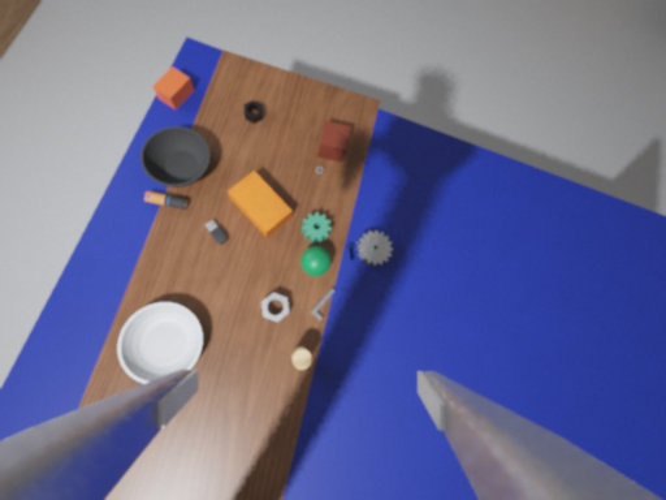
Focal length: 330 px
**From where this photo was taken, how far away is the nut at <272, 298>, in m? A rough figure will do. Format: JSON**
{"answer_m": 0.41}

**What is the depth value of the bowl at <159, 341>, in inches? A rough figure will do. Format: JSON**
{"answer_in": 16}

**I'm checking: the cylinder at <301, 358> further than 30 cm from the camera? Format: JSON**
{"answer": true}

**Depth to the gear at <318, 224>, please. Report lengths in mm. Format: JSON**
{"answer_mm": 445}

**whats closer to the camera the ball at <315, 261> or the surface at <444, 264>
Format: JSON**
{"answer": "ball at <315, 261>"}

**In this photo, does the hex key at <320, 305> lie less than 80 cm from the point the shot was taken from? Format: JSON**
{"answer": true}

